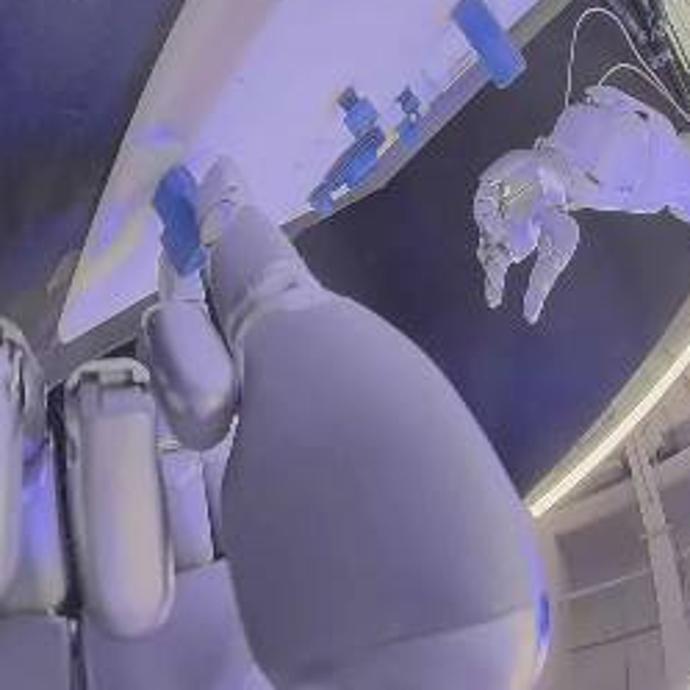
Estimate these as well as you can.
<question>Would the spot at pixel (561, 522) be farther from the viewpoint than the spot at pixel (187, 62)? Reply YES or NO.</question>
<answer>YES</answer>
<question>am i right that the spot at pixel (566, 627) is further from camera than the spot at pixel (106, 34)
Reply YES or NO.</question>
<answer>YES</answer>
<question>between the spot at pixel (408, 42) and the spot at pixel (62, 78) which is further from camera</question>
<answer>the spot at pixel (408, 42)</answer>
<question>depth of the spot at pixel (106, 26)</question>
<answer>5.4 cm</answer>
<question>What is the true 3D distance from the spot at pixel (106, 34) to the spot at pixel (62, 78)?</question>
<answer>1.2 cm</answer>
